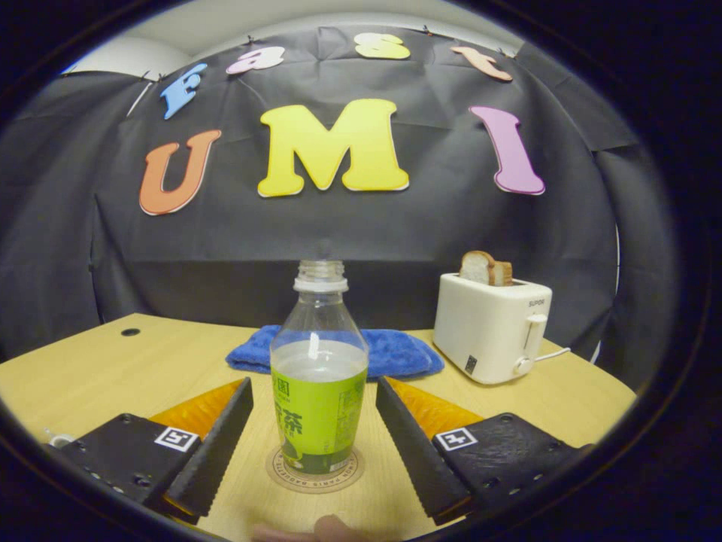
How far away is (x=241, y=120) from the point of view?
53.3cm

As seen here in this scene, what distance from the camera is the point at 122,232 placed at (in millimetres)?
550

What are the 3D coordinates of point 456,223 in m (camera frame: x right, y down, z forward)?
(0.217, -0.119, 0.501)

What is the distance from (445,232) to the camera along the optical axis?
1.656 feet

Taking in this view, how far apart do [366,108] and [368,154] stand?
17.8cm

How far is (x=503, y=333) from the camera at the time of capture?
0.924 feet

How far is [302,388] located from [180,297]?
0.652 m

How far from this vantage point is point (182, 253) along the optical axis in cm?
53.8

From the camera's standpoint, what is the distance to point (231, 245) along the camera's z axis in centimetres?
53.4

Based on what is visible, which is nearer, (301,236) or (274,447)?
(274,447)

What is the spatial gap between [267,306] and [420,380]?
1.297 ft

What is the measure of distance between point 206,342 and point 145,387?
205mm

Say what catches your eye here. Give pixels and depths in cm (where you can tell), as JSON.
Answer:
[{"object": "white toaster", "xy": [493, 326], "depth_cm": 29.4}, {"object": "blue cloth", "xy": [392, 350], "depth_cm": 38.9}, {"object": "round coaster", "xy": [317, 485]}, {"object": "wooden table", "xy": [88, 368]}, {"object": "water bottle", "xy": [319, 391]}]

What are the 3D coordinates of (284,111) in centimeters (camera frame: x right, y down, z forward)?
(-18.8, -52.4, 52.2)

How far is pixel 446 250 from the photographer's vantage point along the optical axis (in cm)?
50.7

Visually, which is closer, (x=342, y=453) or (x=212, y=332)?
(x=342, y=453)

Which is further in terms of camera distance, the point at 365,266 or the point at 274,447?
the point at 365,266

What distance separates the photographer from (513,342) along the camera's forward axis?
27.6cm
